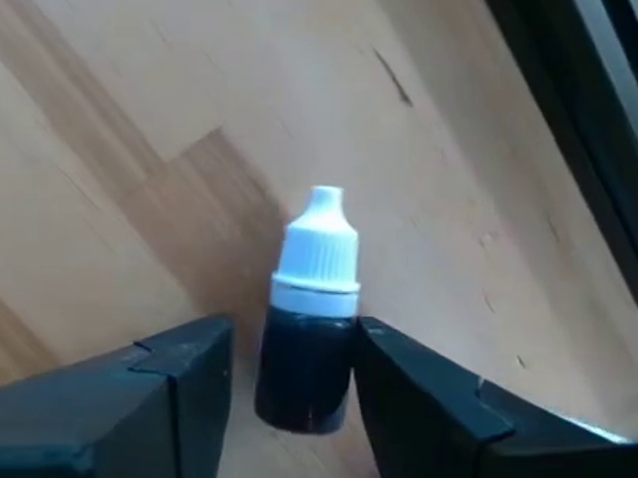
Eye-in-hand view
Operator: With image rows numbered from the top starting at zero, is the row number of the white cap @ (320, 244) larger than that of the slim dark food coloring dropper @ (306, 352)?
Robot: no
Operator: When handing tools across in bottom-to-top image order, which of the white cap @ (320, 244) or the slim dark food coloring dropper @ (306, 352) passes over first?
Robot: the slim dark food coloring dropper
